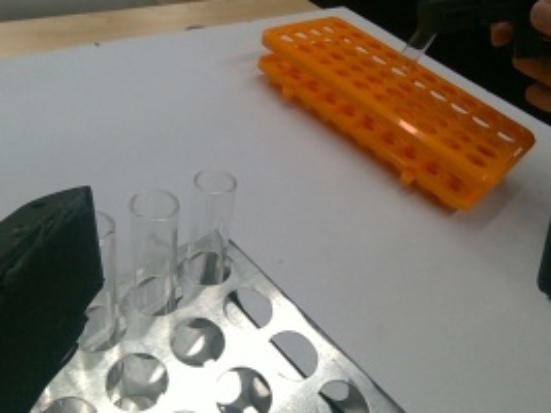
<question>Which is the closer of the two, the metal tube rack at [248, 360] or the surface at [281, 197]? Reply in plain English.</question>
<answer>It looks like the metal tube rack at [248, 360] is nearer.</answer>
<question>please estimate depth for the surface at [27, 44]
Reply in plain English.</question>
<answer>Approximately 16.8 inches.</answer>
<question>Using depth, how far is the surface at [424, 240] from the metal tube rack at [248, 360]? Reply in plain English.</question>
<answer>approx 8.6 inches</answer>
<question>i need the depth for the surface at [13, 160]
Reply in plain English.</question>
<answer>Approximately 11.4 inches.</answer>
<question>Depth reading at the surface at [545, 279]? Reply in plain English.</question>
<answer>The surface at [545, 279] sits about 3.4 inches away.</answer>
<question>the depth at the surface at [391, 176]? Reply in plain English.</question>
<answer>That's 15.0 inches.</answer>
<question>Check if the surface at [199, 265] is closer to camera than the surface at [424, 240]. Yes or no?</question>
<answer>yes</answer>
